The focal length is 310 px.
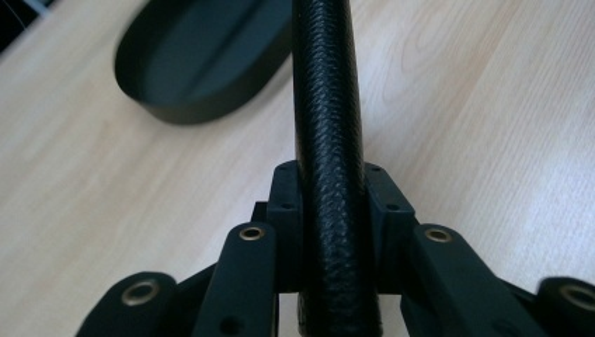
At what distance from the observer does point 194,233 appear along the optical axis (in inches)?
8.50

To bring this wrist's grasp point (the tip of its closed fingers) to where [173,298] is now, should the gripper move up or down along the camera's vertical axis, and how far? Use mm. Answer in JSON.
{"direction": "down", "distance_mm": 17}

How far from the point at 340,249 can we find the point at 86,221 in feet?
0.807

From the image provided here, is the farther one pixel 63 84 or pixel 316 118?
pixel 63 84

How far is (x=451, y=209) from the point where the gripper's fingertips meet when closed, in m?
0.105

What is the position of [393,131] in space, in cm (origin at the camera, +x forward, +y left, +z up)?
(20.8, -6.5, 2.6)

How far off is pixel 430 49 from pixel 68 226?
318 mm

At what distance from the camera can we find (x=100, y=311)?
2.09 inches

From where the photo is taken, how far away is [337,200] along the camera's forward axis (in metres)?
0.087

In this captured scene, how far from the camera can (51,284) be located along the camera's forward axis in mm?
230

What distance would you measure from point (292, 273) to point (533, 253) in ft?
0.492

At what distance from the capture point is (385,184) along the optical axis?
0.309 feet

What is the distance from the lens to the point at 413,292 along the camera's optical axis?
0.073 meters

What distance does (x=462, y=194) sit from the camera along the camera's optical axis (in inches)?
7.11

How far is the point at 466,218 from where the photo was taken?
0.175m

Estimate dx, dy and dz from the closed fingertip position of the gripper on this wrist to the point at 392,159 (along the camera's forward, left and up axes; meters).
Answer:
(0.087, -0.052, 0.014)

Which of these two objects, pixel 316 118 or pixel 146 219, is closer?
pixel 316 118

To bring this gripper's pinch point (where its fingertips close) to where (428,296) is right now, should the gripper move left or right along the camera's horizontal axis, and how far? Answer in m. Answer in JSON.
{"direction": "right", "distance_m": 0.017}

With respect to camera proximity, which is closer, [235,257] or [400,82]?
[235,257]

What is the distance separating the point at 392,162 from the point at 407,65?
79 mm

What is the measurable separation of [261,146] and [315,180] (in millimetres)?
144

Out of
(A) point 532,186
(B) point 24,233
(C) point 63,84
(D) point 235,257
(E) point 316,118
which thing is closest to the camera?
(D) point 235,257

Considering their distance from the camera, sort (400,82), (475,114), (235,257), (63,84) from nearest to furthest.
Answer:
(235,257) → (475,114) → (400,82) → (63,84)

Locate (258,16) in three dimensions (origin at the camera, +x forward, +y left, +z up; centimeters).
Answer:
(28.8, 3.7, 14.5)

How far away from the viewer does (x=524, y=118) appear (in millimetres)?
189

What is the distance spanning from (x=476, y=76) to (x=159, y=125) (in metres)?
0.252

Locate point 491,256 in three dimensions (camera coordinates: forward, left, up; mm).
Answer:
(165, -106, -48)
